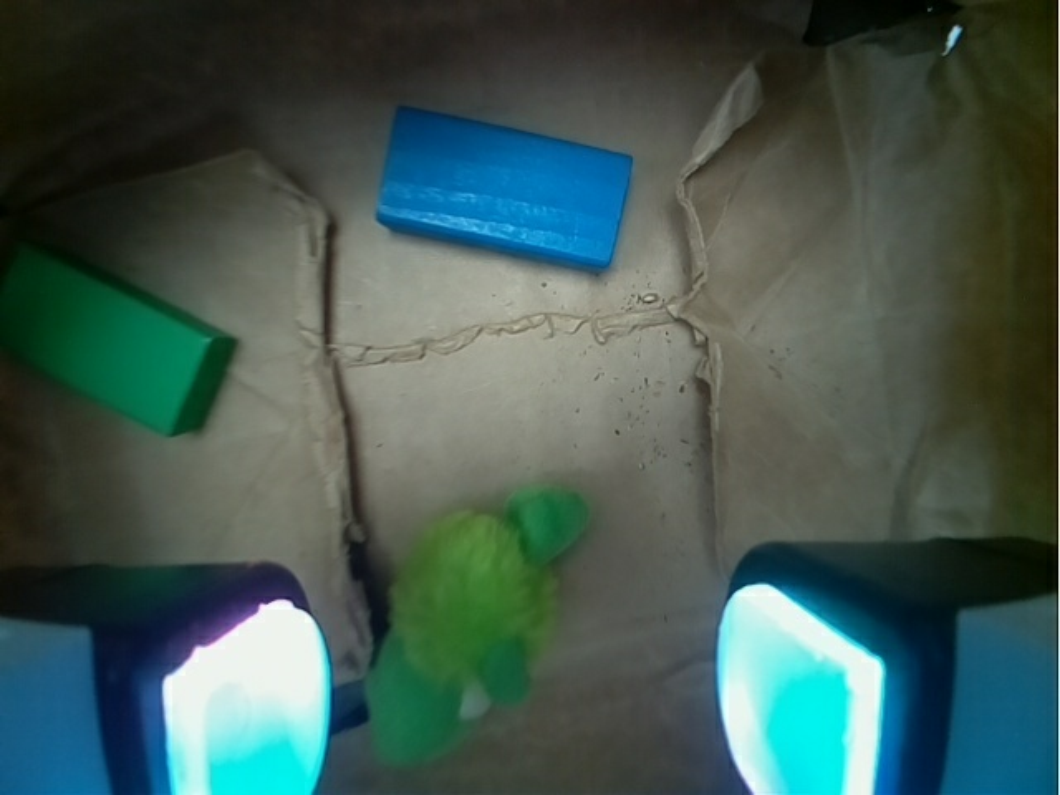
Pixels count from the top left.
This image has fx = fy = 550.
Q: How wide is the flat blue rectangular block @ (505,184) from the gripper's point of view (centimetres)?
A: Approximately 3.1 centimeters.
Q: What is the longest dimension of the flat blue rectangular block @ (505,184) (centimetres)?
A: Approximately 6.2 centimeters.
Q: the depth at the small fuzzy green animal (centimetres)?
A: Approximately 12.6 centimeters.
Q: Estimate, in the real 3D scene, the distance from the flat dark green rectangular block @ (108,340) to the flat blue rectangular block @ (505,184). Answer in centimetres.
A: Approximately 11.3 centimeters.
